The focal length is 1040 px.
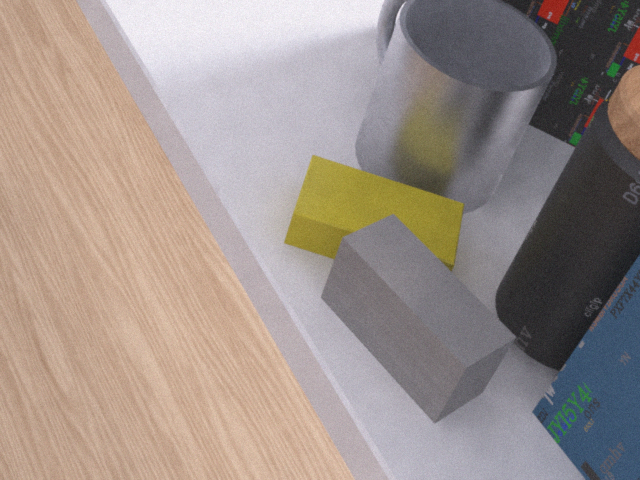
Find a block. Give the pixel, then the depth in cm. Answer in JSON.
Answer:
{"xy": [415, 317], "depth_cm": 44.2}

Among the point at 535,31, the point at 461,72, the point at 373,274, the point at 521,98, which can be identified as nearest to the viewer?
the point at 373,274

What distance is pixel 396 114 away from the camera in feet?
1.708

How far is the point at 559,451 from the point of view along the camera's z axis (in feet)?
1.522

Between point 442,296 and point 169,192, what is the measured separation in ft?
4.121

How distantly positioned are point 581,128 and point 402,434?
24.5 centimetres

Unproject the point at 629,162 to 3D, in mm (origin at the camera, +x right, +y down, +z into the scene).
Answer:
(122, -30, 410)

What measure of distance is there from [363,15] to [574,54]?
0.143 m

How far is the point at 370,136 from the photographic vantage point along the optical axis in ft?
1.791

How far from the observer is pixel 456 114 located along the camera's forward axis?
501mm

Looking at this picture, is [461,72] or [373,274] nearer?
[373,274]

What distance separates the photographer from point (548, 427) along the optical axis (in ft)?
1.534

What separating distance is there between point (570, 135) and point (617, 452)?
234mm

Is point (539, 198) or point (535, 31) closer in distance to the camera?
point (535, 31)

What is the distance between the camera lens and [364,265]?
1.499 feet

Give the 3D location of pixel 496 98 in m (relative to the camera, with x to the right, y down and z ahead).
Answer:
(0.083, -0.067, 0.493)

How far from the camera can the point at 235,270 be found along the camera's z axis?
0.526 m

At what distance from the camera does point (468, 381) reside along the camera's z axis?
0.445m
